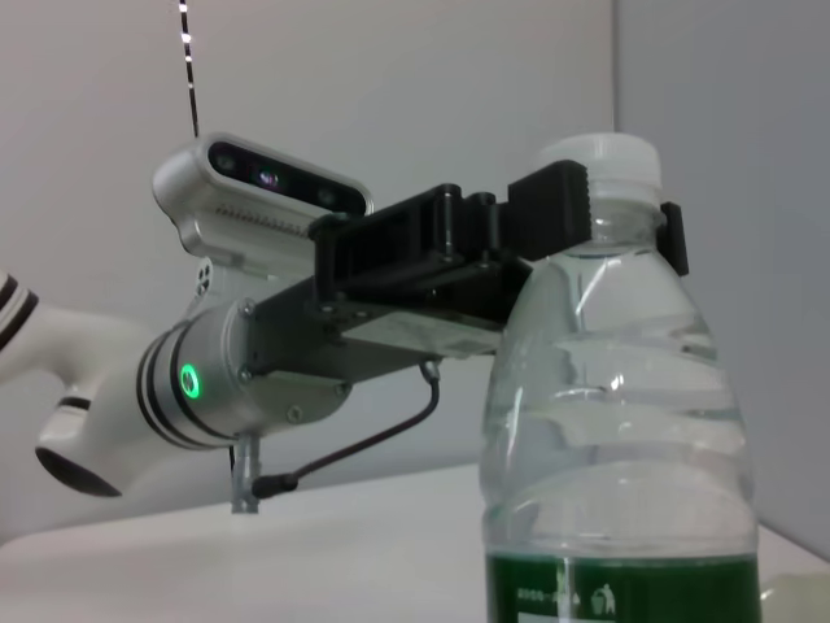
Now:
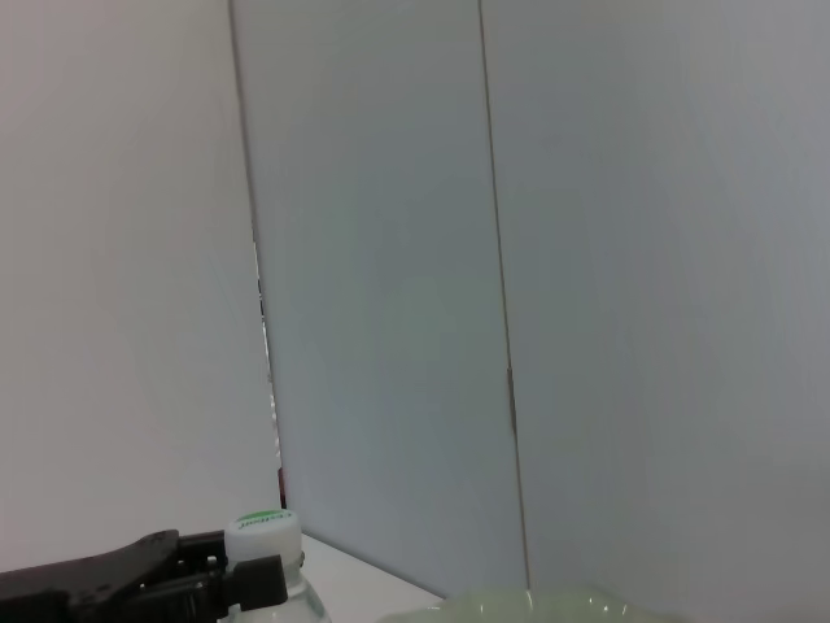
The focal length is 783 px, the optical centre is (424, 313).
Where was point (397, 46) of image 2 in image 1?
out of view
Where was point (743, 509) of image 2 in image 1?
out of view
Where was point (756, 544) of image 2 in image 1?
out of view
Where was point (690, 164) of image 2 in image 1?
out of view
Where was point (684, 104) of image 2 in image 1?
out of view
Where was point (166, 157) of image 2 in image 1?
[528, 40]
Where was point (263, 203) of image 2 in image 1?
[628, 89]
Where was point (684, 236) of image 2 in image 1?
out of view
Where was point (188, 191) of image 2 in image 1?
[548, 77]
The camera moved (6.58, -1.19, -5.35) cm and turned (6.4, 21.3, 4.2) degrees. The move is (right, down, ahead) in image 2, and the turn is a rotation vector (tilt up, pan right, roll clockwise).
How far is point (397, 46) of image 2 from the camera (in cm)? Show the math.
In image 1: out of view, so can't triangulate
Estimated depth: about 65.1 cm
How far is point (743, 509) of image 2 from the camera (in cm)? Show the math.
In image 1: out of view, so can't triangulate
Estimated depth: about 44.1 cm
